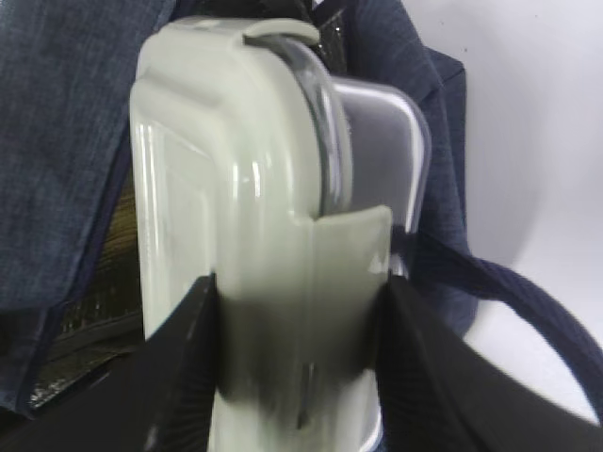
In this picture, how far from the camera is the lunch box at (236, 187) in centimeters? 9.3 centimeters
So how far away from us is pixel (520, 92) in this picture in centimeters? 25.6 centimeters
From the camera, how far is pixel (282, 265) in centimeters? 9.2 centimeters
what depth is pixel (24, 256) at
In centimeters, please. 20.1 centimeters
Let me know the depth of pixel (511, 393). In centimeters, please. 6.9 centimeters
